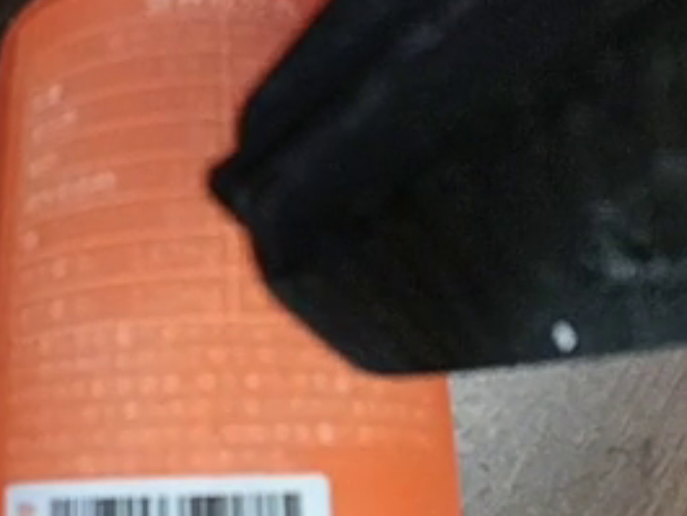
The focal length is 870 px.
Operator: So how far away from us is point (x=133, y=346) in this picture? Report lengths in cm. Round it. Format: JSON
Robot: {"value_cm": 7}
Operator: what's the real distance point (x=631, y=460) to point (x=289, y=382)
Report lengths in cm. Round it. Format: JSON
Robot: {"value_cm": 13}
Operator: Tell me how far it is between point (x=11, y=473) and point (x=151, y=141). Report lengths in cm. Round it. Format: JSON
Robot: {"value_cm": 3}
